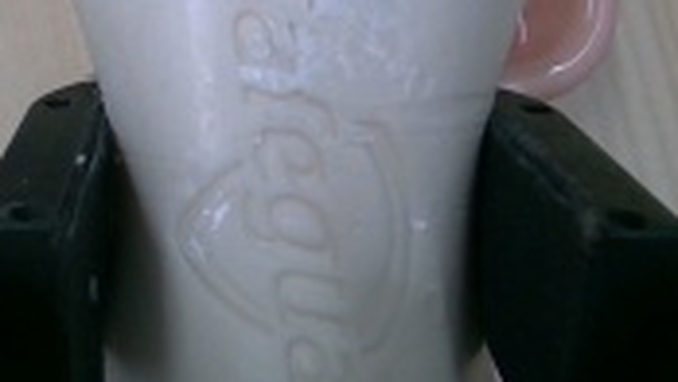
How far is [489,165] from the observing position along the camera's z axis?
0.084 meters

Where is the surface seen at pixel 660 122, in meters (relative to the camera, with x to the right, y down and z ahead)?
(0.072, -0.016, 0.206)

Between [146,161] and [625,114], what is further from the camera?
[625,114]

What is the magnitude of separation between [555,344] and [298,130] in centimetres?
2.8

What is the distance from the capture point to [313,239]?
0.229 ft

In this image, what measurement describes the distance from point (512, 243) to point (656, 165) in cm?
13.8

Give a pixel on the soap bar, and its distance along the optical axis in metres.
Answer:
(294, 142), 0.069 metres

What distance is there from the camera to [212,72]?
0.067m

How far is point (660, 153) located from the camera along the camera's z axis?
206mm

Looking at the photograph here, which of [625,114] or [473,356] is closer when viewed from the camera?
[473,356]

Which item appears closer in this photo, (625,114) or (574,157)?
(574,157)

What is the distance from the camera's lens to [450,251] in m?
0.077

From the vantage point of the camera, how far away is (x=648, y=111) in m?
0.206

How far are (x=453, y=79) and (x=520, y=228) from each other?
1.5 centimetres

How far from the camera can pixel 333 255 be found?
70 millimetres

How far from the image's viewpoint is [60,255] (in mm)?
65

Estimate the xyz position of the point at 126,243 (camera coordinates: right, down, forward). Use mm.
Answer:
(-19, 5, 77)
